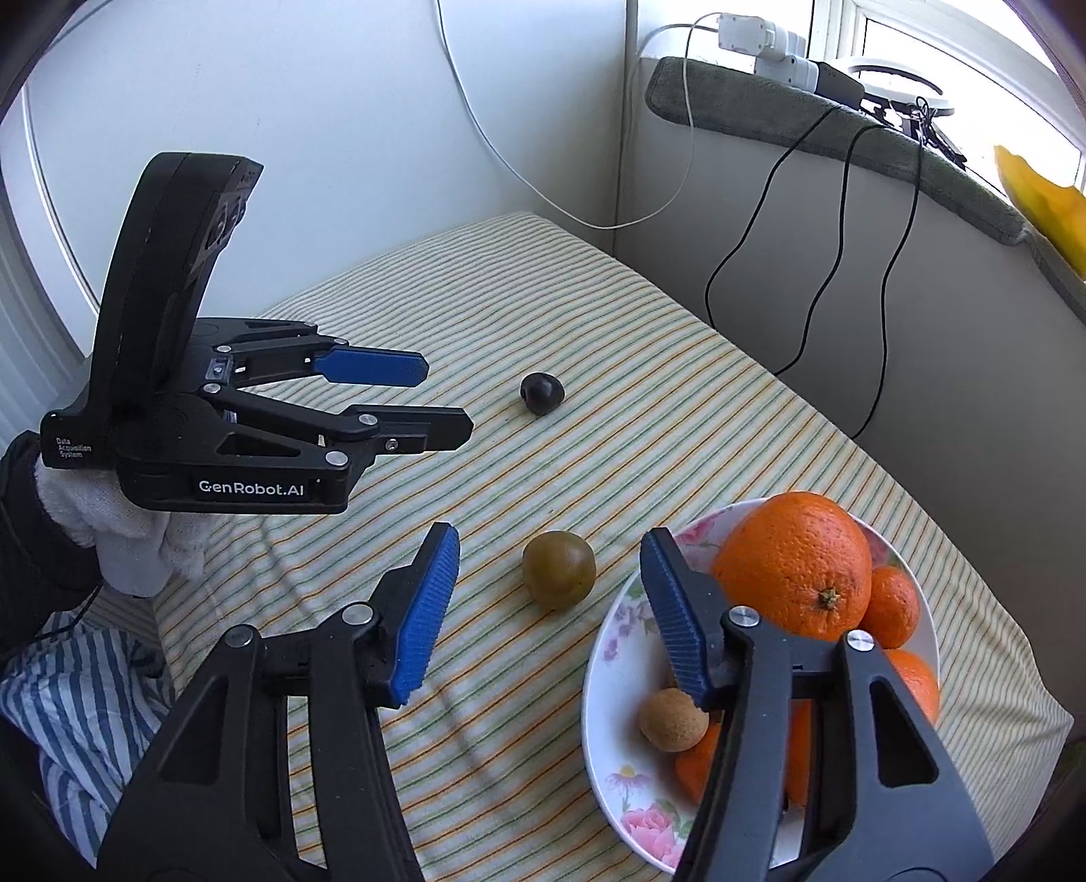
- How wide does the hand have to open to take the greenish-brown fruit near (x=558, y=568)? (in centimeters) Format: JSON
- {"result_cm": 3.1}
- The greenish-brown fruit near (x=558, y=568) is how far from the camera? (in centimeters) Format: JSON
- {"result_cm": 16.2}
